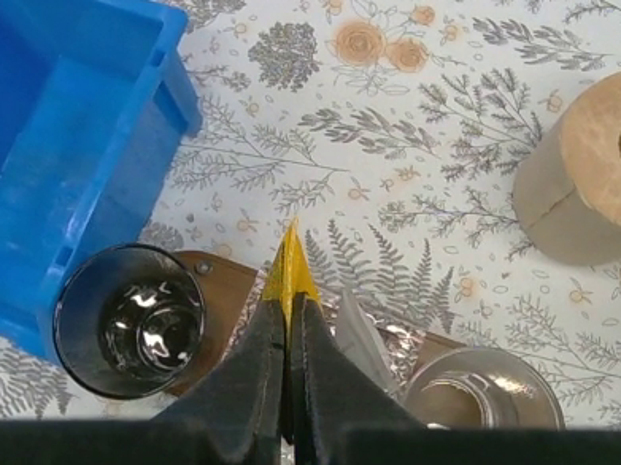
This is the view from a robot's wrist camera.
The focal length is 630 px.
Operator: Estimate how far from the lens the point at (134, 340) is.
(a) 71.2cm
(b) 38.2cm
(c) 20.5cm
Robot: b
Operator: distance camera the point at (483, 156)
(a) 48.1cm
(b) 103.4cm
(c) 22.4cm
(d) 10.4cm
Robot: a
Operator: Of the point at (564, 224) and the point at (216, 207), which is a longer way from the camera?
(a) the point at (216, 207)
(b) the point at (564, 224)
Robot: a
Operator: Find the distance between the point at (104, 29) and the camera.
(a) 43.5cm
(b) 100.0cm
(c) 28.7cm
(d) 66.0cm
Robot: a
Operator: What's the 3D distance the point at (483, 156) to the point at (216, 207)?
(a) 34.6cm
(b) 20.8cm
(c) 57.4cm
(d) 12.5cm
Robot: b
Operator: How far from the camera would you say the point at (221, 313) is?
(a) 43.4cm
(b) 64.7cm
Robot: a
Operator: Quick one: depth of the point at (502, 261)?
(a) 137.9cm
(b) 46.2cm
(c) 95.8cm
(d) 66.5cm
Robot: b
Operator: How far are the point at (134, 340) and the point at (564, 224) from each other?
(a) 13.1cm
(b) 28.1cm
(c) 60.4cm
Robot: b
